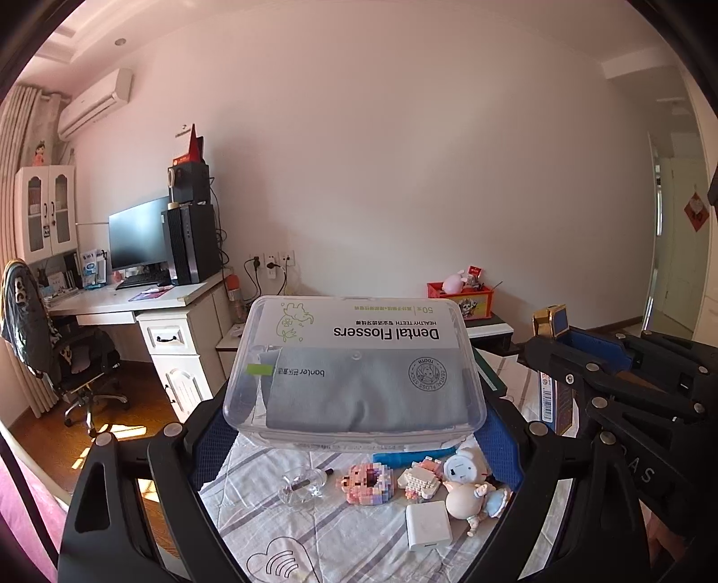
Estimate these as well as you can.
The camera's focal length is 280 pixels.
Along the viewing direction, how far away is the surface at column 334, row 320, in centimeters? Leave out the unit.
10

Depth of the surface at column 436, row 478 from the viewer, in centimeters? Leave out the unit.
24

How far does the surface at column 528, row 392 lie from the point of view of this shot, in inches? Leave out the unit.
14

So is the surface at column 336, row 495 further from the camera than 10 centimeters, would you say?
Yep.

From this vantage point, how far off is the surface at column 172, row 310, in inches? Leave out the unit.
38

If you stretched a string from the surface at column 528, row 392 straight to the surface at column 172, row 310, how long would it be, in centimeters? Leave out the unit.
118

